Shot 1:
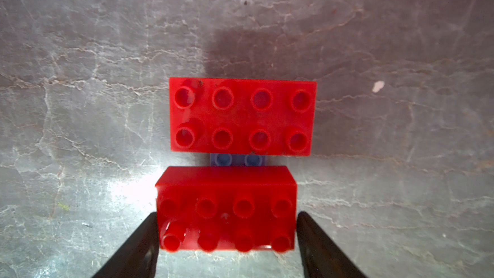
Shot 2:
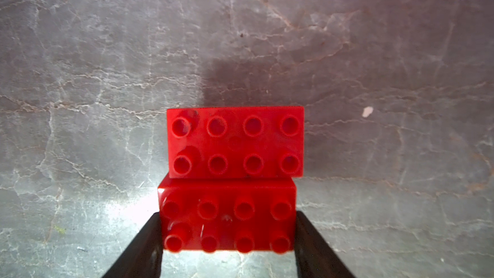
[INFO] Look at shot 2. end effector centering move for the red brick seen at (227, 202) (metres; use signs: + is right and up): -0.001, 0.018
